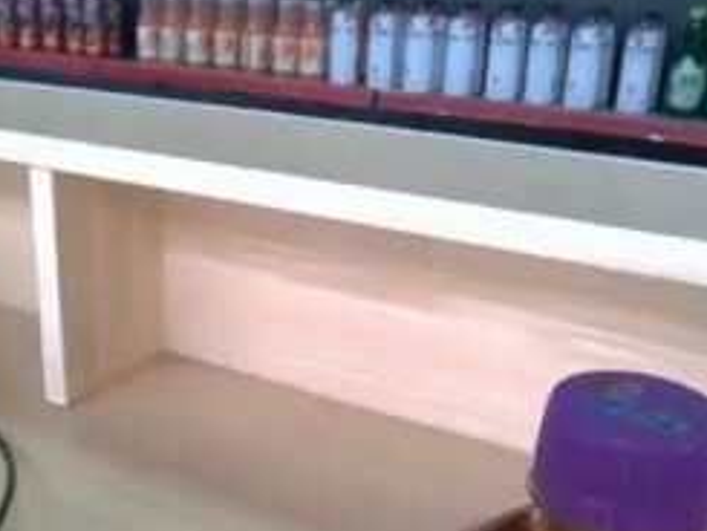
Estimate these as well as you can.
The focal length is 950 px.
Quick one: depth of the spot at pixel (445, 454) in cm?
=> Around 49.3 centimetres
Camera distance of the spot at pixel (134, 347) in cm?
=> Around 58.0 centimetres
Please tell me the depth of the spot at pixel (457, 12) as seen from the camera. (Unit: cm)
=> Around 201.3 centimetres
